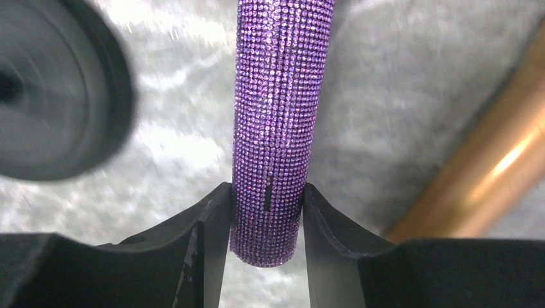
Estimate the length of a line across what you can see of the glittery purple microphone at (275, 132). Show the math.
Real size ≈ 3.4 cm
Edge pixels: (234, 131), (312, 134)
Apparent size = √((312 − 234)² + (134 − 131)²) = 78 px
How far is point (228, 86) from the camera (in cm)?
15.1
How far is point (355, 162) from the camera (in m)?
0.16
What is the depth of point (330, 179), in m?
0.16
